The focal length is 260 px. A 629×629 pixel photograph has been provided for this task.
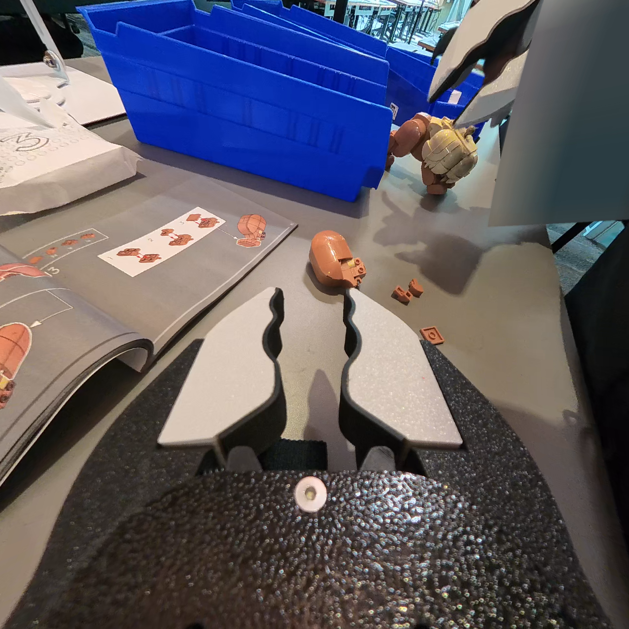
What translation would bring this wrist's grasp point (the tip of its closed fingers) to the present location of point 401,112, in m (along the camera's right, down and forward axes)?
(0.237, -0.539, 0.577)

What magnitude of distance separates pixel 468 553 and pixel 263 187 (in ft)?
1.099

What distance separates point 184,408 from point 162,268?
169mm

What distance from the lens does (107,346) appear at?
0.430ft

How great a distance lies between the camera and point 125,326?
15.3 centimetres

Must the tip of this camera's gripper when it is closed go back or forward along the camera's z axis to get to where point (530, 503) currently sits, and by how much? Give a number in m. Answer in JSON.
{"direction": "back", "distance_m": 0.091}

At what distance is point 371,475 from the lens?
52 millimetres

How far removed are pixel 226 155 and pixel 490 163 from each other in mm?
510

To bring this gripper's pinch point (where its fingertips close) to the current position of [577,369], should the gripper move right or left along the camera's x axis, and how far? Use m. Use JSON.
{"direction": "right", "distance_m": 0.240}

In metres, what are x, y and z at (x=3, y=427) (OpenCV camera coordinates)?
(-0.131, 0.048, 0.111)

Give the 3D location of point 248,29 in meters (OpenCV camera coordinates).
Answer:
(-0.089, -0.388, 0.359)

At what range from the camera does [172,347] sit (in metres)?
0.175

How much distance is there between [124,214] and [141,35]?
15.1cm

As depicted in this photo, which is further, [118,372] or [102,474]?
[118,372]

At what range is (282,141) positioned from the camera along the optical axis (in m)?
0.279

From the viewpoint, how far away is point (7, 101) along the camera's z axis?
0.799ft

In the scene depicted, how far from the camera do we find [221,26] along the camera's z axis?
1.181 ft

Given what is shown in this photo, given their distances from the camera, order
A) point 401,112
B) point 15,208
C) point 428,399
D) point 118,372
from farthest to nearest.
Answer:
1. point 401,112
2. point 15,208
3. point 118,372
4. point 428,399

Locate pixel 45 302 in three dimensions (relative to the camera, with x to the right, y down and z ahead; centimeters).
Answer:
(-14.0, -0.6, 13.7)

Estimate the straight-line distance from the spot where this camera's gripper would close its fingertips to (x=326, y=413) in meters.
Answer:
0.081

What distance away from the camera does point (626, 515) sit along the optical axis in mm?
170

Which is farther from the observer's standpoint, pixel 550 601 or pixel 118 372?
pixel 118 372

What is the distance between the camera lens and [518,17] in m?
0.184

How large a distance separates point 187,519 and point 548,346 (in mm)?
318

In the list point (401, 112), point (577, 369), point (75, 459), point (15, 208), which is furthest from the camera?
point (401, 112)

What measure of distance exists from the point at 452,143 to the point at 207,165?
30.0 centimetres

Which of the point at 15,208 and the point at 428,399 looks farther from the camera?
the point at 15,208
